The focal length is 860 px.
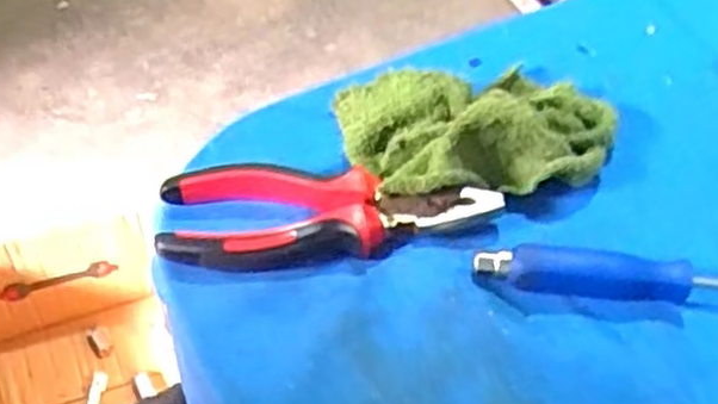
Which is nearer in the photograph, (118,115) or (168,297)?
(168,297)

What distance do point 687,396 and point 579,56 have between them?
0.21 metres

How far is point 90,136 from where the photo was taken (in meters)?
1.34

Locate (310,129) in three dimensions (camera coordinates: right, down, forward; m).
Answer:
(-0.025, -0.037, 0.448)

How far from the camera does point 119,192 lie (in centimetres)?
130.6

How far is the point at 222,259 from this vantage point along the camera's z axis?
1.286 ft

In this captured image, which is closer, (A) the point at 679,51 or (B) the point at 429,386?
(B) the point at 429,386

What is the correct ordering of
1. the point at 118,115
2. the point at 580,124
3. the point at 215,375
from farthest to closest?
the point at 118,115, the point at 580,124, the point at 215,375

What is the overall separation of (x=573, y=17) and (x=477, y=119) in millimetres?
140

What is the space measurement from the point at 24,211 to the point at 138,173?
188 mm

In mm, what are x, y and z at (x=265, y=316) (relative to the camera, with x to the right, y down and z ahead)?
(-42, 51, 381)

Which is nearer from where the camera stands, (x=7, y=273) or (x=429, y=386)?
(x=429, y=386)

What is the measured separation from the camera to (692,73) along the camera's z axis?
494mm

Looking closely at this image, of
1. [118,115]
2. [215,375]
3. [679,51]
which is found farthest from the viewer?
[118,115]

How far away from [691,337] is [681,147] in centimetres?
11.3

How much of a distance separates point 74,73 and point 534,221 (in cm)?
117.0

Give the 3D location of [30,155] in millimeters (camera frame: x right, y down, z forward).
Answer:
(-511, -74, 1301)

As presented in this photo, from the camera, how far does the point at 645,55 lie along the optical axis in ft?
1.64

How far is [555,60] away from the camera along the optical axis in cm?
49.8

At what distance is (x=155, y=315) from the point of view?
1110 mm

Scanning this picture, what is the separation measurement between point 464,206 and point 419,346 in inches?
2.94

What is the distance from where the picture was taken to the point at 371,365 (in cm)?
36.3

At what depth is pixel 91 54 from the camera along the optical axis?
1.45 m
